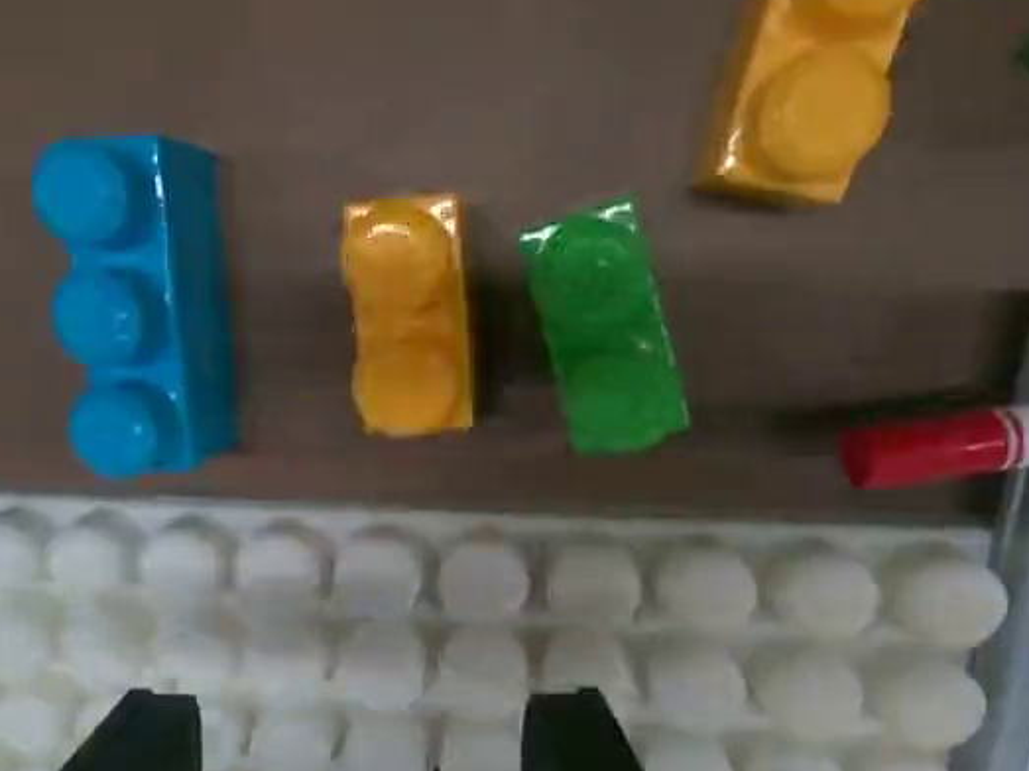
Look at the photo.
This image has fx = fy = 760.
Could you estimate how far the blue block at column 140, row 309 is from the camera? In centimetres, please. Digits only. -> 20.0
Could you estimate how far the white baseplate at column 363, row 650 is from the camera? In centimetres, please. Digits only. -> 23.6
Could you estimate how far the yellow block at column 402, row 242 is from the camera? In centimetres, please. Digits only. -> 18.4
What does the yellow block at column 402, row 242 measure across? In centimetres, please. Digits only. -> 2.9
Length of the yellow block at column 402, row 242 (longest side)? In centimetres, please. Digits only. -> 5.9
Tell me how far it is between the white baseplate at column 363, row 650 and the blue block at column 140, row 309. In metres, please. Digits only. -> 0.119
